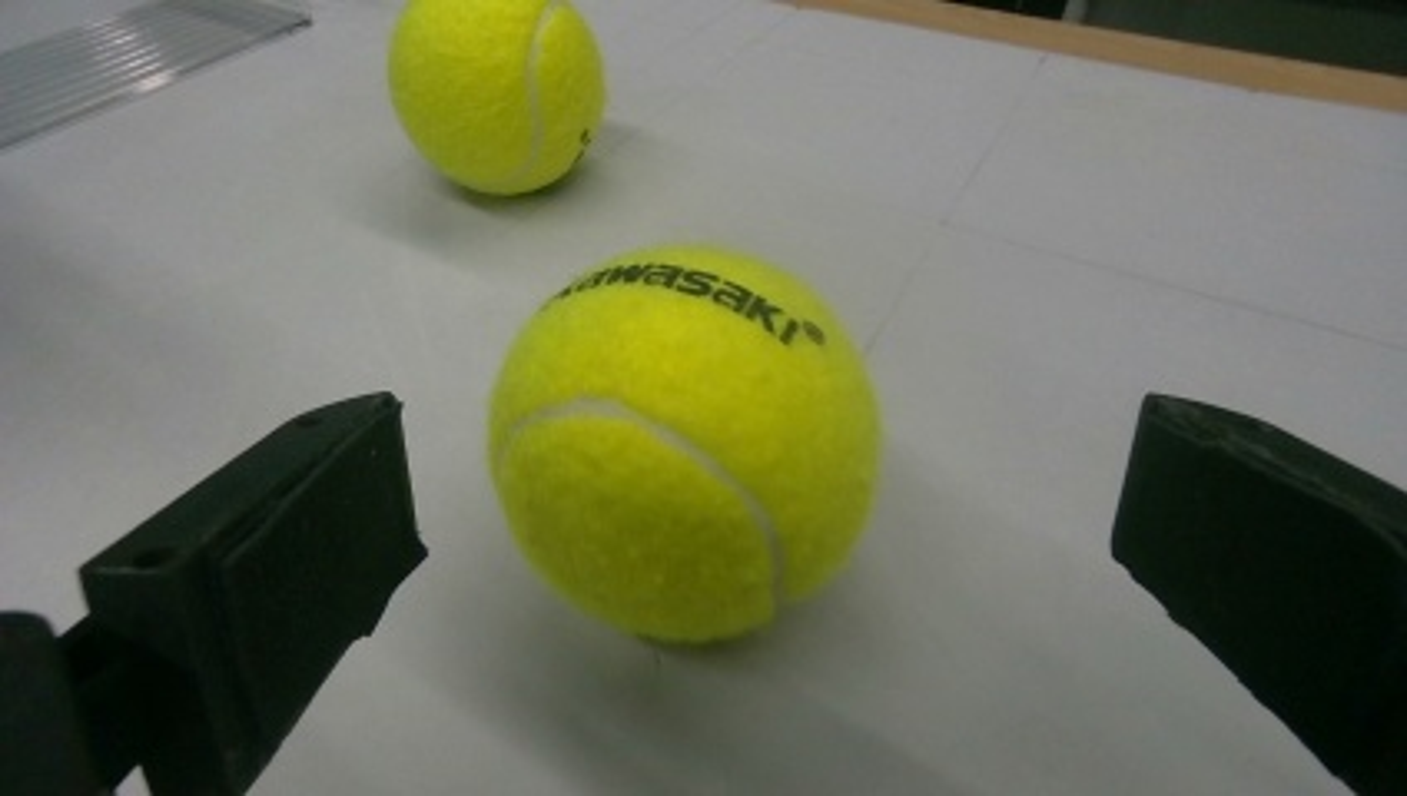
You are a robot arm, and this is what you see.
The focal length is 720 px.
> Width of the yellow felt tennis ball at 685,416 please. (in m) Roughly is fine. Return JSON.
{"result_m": 0.06}
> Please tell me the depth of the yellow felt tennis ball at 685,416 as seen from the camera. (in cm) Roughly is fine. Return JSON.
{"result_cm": 10}
